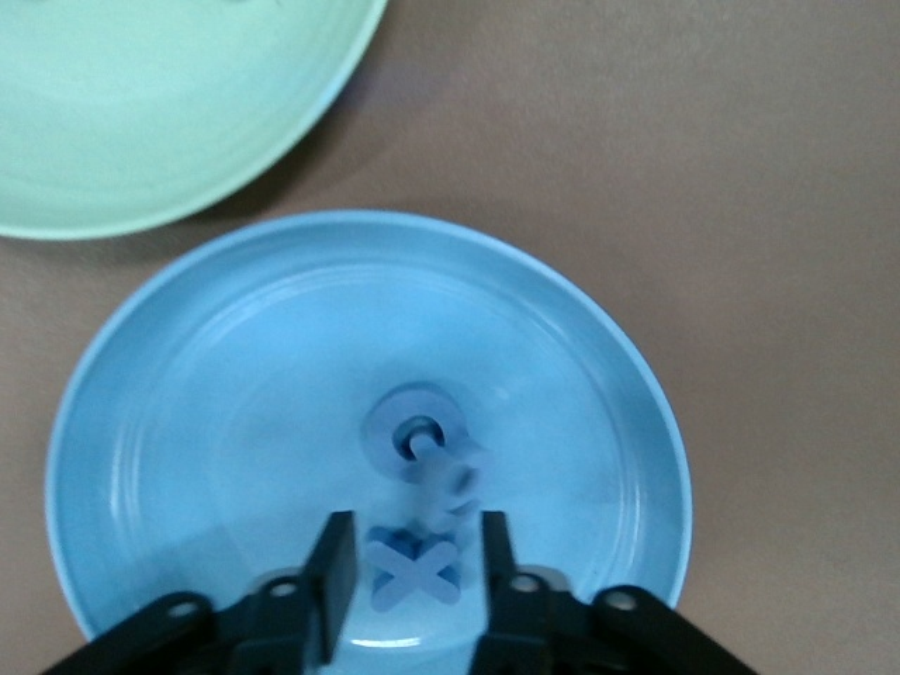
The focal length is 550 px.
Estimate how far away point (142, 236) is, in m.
0.176
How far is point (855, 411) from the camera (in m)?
0.187
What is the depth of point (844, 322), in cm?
18.0
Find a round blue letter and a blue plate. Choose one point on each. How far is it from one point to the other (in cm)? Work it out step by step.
Round blue letter: at (418, 433), depth ≈ 17.8 cm
Blue plate: at (169, 421), depth ≈ 17.9 cm
Difference in the image plane ≈ 8.2 cm
Depth difference = 17.9 − 17.8 = 0.1 cm
Total distance = √(difference in the image plane² + depth difference²) = √(8.2² + 0.1²) = 8.2 cm
